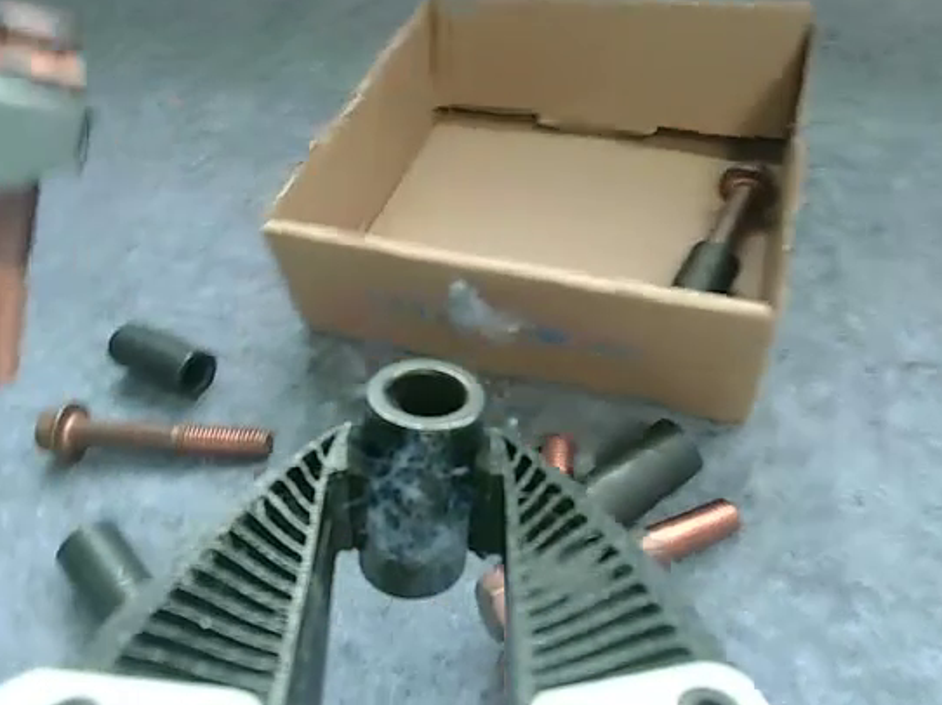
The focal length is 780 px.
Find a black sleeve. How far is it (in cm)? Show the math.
Pixel: (414, 492)
Edges: (410, 598), (421, 359)
Apparent size = sqrt((421 - 410)**2 + (598 - 359)**2) = 239 px
Real size ~ 3.5 cm
Distance from the camera = focal length * real size / apparent size = 780 * 3.5 / 239 = 11.4 cm
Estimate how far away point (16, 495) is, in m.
0.25
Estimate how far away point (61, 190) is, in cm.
36.2
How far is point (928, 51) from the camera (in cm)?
34.7
